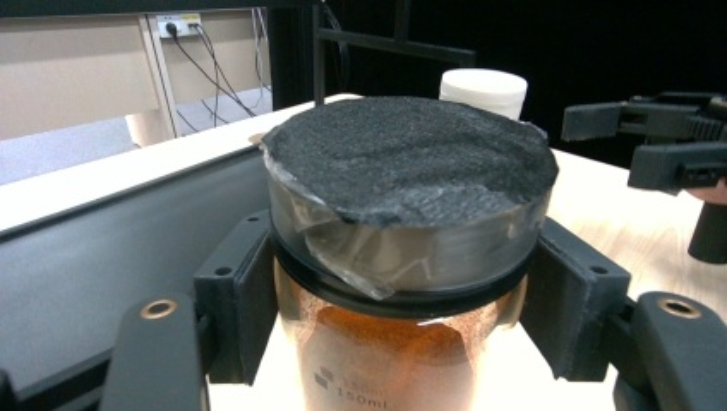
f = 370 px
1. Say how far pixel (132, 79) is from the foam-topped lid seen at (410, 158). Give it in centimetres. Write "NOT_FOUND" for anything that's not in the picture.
166.3 cm
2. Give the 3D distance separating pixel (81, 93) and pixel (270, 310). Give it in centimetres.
161.3 cm
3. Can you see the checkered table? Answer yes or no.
No
